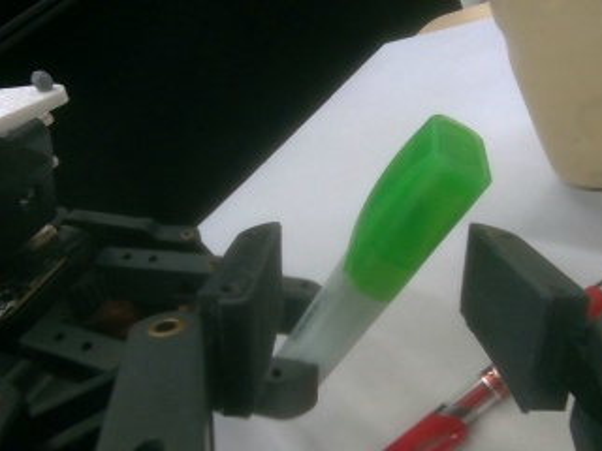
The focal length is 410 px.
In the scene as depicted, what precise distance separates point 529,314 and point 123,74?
1236 millimetres

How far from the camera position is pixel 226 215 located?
46.8 centimetres

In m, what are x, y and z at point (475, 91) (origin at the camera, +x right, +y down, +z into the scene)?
(0.147, -0.113, 0.332)

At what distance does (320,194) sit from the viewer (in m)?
0.37

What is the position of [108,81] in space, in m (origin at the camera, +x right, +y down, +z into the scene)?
(-0.499, -0.375, 1.104)

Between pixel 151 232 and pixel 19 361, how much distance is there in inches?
2.42

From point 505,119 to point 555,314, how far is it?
0.839 ft

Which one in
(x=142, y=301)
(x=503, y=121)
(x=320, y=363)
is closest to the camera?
(x=320, y=363)

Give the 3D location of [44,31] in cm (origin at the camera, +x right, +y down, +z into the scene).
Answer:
(-61.3, -46.7, 102.9)

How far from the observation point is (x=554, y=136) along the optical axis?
0.586 ft

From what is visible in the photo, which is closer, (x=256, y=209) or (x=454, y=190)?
(x=454, y=190)

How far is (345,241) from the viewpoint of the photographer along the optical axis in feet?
0.96

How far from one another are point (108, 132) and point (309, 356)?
3.818 ft

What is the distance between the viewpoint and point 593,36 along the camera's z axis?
0.13 meters

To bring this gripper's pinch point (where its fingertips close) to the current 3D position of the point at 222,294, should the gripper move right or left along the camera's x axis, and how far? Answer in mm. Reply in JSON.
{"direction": "left", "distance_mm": 31}

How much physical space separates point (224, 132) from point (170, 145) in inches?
6.43

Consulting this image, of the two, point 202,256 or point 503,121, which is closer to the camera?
point 202,256

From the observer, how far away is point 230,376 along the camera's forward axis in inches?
2.84

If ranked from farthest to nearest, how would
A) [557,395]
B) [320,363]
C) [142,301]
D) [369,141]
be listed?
[369,141]
[142,301]
[320,363]
[557,395]

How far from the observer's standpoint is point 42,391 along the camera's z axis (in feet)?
0.40

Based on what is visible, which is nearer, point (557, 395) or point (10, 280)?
point (557, 395)

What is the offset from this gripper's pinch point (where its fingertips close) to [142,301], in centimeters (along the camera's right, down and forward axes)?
(-8.0, 2.3, 5.3)

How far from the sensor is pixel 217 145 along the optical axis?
1252mm

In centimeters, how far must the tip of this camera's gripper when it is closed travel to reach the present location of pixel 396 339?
11.2

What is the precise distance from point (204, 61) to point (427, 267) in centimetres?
114.8

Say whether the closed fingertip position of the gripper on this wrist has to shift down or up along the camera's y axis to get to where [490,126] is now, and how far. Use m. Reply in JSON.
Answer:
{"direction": "up", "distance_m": 0.078}

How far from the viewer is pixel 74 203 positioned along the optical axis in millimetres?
1121
